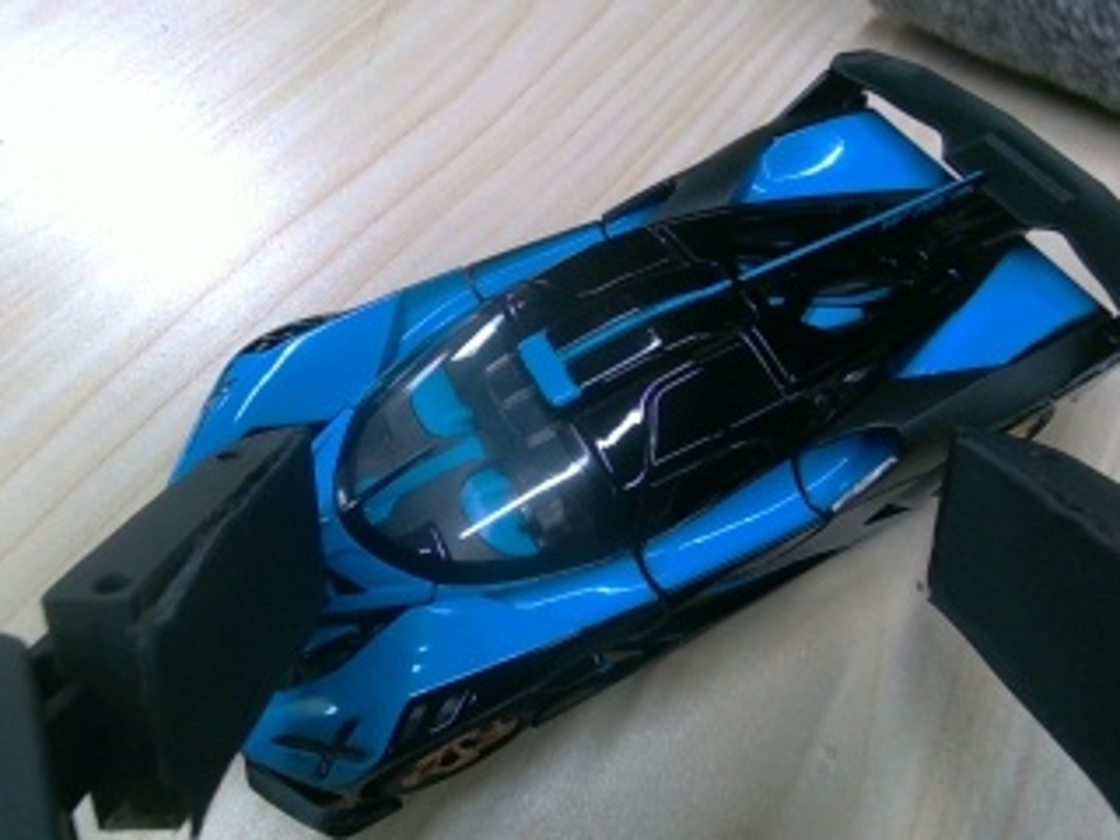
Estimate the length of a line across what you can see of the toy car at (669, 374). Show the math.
Actual span ≈ 12.7 cm
Edges: (325, 574), (1055, 152)
Span in the image = sqrt((1055 - 325)^2 + (574 - 152)^2) = 843 px
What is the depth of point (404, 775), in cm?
9.1
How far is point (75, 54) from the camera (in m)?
0.197
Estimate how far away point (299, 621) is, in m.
0.089
